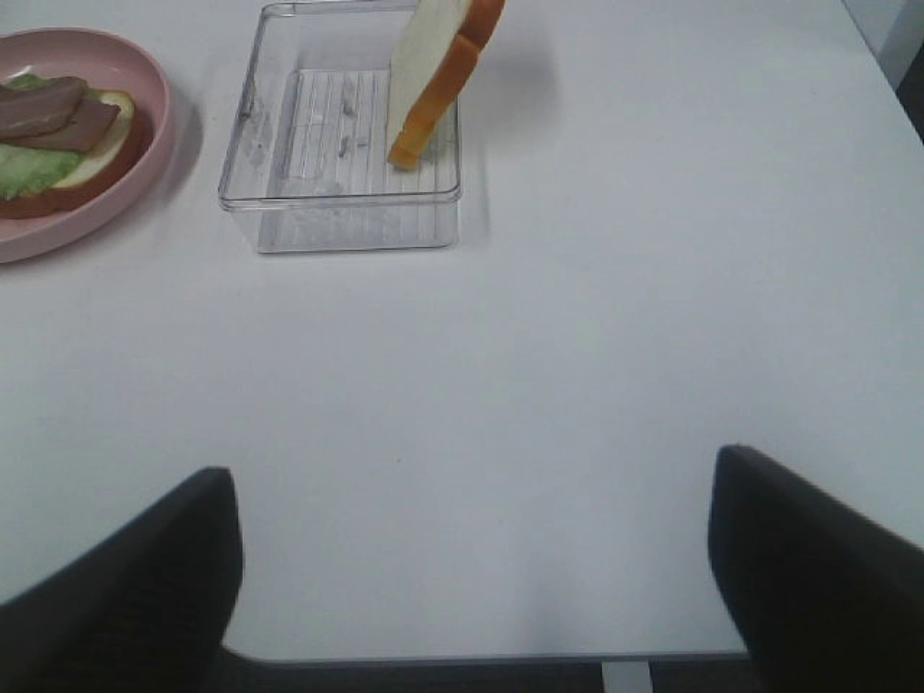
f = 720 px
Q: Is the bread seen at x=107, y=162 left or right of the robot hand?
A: left
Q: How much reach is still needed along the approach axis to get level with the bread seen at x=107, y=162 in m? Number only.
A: 0.35
